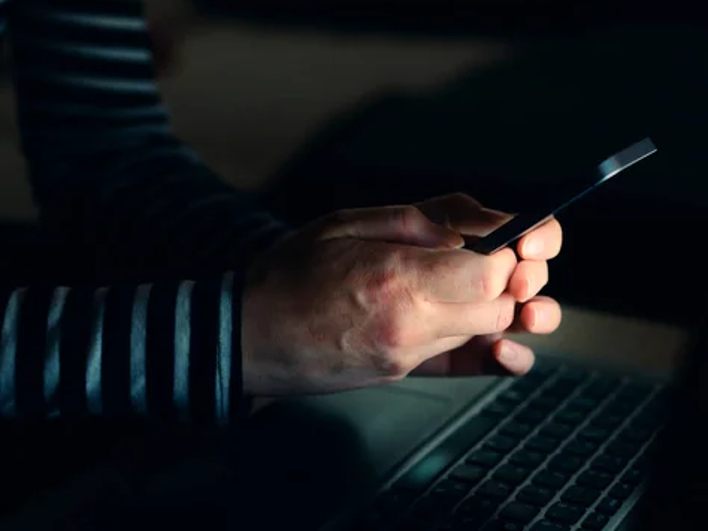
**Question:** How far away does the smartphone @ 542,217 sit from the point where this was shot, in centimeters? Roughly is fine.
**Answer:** The depth is 75 centimeters.

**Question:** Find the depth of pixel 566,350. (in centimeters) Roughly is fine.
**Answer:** The depth is 97 centimeters.

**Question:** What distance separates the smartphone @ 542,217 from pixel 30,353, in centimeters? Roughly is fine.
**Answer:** It comes to 29 centimeters.

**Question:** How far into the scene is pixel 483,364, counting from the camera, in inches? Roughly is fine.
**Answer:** That's 35 inches.

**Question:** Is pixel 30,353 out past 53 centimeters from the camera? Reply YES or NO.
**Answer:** YES

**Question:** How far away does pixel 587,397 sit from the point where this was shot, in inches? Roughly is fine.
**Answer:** It's roughly 36 inches from the lens.

